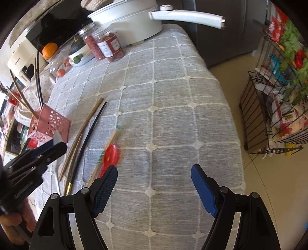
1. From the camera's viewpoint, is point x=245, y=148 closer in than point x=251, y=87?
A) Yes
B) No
B
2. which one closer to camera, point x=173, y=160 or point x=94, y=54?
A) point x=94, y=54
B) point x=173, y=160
B
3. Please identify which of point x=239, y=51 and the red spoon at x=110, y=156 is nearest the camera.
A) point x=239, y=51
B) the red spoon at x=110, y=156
B
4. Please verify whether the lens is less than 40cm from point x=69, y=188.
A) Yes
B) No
A
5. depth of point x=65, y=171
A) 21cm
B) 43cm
A
